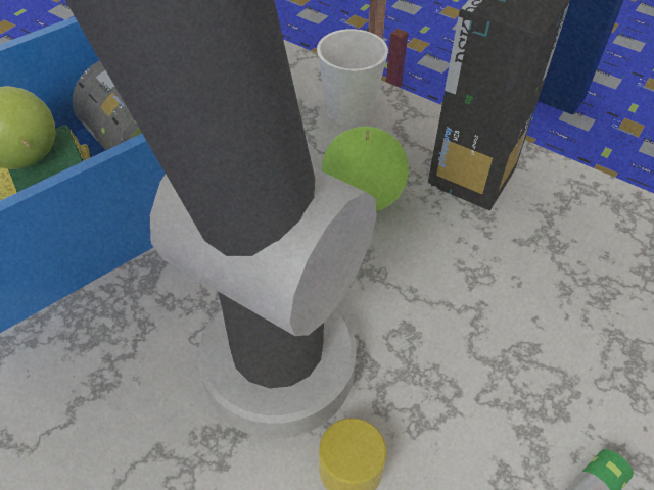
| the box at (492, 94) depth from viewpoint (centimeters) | 54.9 |
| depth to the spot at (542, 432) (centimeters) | 50.0 |
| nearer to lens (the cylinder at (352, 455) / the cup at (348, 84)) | cylinder |
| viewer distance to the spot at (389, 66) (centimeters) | 218.1 |
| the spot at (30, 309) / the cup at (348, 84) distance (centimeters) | 36.7 |
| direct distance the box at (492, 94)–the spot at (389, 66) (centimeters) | 169.9 |
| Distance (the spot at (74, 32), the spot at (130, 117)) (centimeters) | 11.7 |
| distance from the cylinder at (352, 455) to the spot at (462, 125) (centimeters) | 30.6 |
